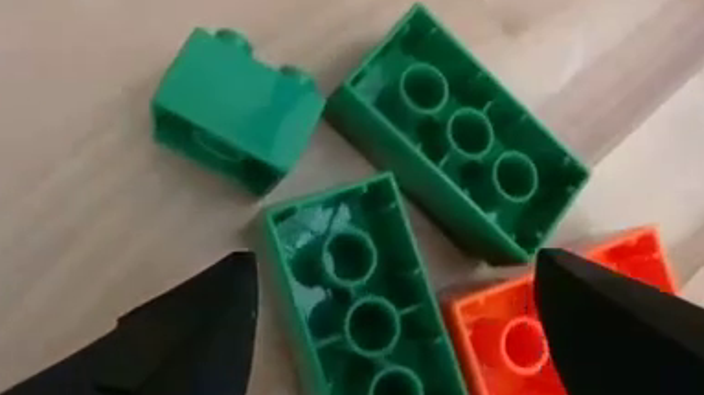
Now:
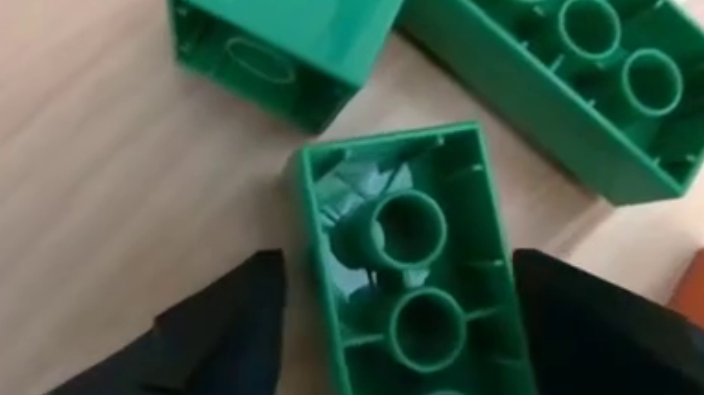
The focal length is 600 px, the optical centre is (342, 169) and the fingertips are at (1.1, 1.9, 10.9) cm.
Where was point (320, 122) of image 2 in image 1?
[262, 190]
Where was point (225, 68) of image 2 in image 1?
[191, 147]
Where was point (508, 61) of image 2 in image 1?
[405, 157]
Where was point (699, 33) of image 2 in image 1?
[552, 141]
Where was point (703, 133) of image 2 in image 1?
[550, 216]
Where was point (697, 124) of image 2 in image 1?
[548, 208]
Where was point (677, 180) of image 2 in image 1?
[527, 251]
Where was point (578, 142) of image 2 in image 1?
[458, 218]
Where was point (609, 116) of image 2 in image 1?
[480, 202]
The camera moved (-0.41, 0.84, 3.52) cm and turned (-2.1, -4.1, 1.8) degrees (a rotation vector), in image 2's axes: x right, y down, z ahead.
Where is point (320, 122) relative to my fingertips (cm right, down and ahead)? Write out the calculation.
Match in image 1: (262, 190)
Lens distortion: small
With the camera's turn undone = (262, 190) rotated by (2.1, 4.1, -1.8) degrees = (306, 170)
Parallax in y = 170 − 122 = 48 px
Pixels from centre = 170 − 169 = 1 px
Depth = (focal length × move down − pixels from centre × move ahead) ÷ parallax = (600 × 0.84 − 1 × 3.52) ÷ 48 = (504 − 3.52) ÷ 48 = 500.48 ÷ 48 = 10.4 cm
Right of the camera = (x − centre x) × depth ÷ focal length = (320 − 342) × 10.4 ÷ 600 = -0.4 cm
Down from the camera = (y − centre y) × depth ÷ focal length = (122 − 169) × 10.4 ÷ 600 = -0.8 cm
Offset = (right, down, depth) − fingertips = (-0.4, -0.8, 10.4) − (1.1, 1.9, 10.9) = (-1.5, -2.7, -0.5) cm
Between the fingers? no
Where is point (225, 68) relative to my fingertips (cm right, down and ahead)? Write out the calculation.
Match in image 1: (191, 147)
Lens distortion: small
With the camera's turn undone = (191, 147) rotated by (2.1, 4.1, -1.8) degrees = (235, 129)
Parallax in y = 129 − 68 = 61 px
Pixels from centre = 129 − 169 = -40 px
Depth = (focal length × move down − pixels from centre × move ahead) ÷ parallax = (600 × 0.84 − (-40) × 3.52) ÷ 61 = (504 − (-140.8)) ÷ 61 = 644.8 ÷ 61 = 10.6 cm
Right of the camera = (x − centre x) × depth ÷ focal length = (225 − 342) × 10.6 ÷ 600 = -2.1 cm
Down from the camera = (y − centre y) × depth ÷ focal length = (68 − 169) × 10.6 ÷ 600 = -1.8 cm
Offset = (right, down, depth) − fingertips = (-2.1, -1.8, 10.6) − (1.1, 1.9, 10.9) = (-3.2, -3.7, -0.3) cm
Between the fingers? no
